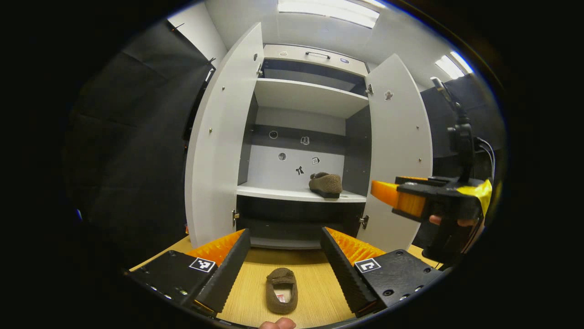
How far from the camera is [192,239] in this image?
0.529 ft

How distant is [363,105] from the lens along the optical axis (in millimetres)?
531

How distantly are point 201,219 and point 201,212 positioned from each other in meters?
0.012

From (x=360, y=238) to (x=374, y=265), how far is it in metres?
0.497

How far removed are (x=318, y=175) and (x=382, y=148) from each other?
255 millimetres

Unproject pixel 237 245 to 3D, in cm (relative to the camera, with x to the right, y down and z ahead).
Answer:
(-4.7, 7.9, 10.6)

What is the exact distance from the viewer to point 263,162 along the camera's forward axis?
71.4 centimetres

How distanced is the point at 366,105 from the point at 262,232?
736mm

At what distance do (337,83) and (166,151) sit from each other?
1.027 metres

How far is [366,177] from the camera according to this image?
0.509 metres

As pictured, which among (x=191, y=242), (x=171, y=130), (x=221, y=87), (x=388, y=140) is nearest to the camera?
(x=191, y=242)

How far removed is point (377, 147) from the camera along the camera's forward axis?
1.476ft

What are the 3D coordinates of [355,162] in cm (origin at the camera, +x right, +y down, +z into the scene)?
(29.2, -2.2, 61.3)

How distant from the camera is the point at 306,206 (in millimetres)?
694

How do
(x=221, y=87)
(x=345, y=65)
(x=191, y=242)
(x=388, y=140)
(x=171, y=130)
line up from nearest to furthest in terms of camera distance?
(x=191, y=242), (x=221, y=87), (x=388, y=140), (x=345, y=65), (x=171, y=130)

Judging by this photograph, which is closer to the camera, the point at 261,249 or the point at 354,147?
the point at 261,249

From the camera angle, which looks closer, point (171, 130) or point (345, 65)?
point (345, 65)

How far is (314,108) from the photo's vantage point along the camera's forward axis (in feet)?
2.162

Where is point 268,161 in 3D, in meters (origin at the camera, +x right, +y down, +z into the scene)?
(-0.111, -0.032, 0.716)

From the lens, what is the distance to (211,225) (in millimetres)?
230

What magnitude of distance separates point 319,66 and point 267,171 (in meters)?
0.626

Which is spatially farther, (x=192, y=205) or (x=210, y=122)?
(x=210, y=122)

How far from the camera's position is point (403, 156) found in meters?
0.318
